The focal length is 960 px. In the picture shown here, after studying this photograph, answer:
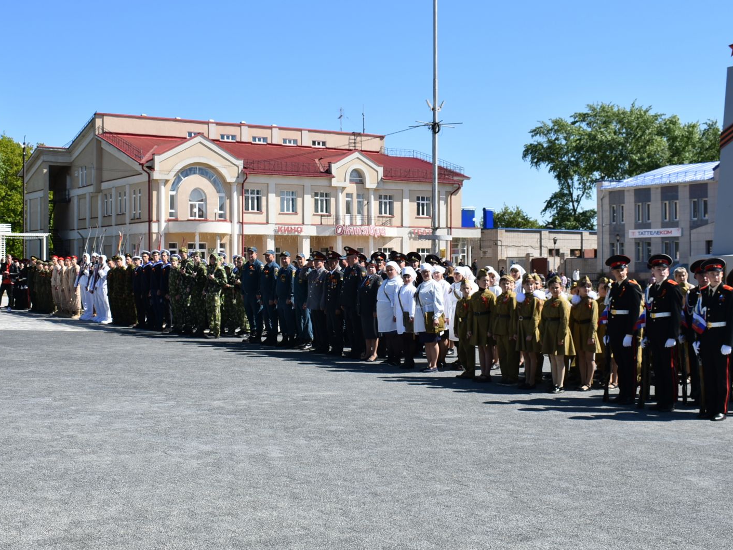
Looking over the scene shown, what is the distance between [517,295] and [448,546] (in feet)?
26.5

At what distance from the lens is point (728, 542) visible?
573cm

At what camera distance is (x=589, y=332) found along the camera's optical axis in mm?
12765

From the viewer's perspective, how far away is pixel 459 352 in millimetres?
14205

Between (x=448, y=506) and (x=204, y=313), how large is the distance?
15428 mm

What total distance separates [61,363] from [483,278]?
260 inches

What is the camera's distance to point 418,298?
15.0 metres

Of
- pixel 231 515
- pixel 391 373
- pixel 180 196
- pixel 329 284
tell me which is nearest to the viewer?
pixel 231 515

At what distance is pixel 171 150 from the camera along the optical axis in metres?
54.3

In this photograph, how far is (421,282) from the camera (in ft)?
50.8

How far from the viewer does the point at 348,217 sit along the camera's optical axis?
6139 centimetres

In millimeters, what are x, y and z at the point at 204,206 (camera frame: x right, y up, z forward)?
(-9597, 4075, 56308)

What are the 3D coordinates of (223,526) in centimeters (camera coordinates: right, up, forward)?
(-87, -153, 584)

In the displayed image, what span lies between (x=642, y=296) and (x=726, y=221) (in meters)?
11.0

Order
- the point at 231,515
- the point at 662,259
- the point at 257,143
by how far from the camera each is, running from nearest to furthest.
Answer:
1. the point at 231,515
2. the point at 662,259
3. the point at 257,143

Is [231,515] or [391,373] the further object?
[391,373]

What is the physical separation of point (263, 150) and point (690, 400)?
52.4m

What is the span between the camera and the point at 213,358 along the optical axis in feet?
52.3

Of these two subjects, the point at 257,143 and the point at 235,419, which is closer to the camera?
the point at 235,419

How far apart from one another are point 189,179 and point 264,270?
3732cm

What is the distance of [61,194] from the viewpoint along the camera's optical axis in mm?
65724

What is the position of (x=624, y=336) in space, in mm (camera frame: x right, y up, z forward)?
(3115, -743, 11658)

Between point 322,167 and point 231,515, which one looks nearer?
point 231,515
